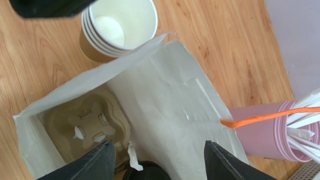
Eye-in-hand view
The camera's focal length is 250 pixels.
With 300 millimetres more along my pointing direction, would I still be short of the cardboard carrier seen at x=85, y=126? No.
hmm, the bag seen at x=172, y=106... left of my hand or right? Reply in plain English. Relative to the end effector, the bag seen at x=172, y=106 falls on the right.
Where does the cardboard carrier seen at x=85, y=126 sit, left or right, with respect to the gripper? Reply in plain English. Horizontally, the cardboard carrier seen at x=85, y=126 is offset from the gripper to the left.
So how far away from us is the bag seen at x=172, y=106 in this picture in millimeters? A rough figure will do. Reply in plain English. The camera sees the bag seen at x=172, y=106 at a depth of 247 millimetres.
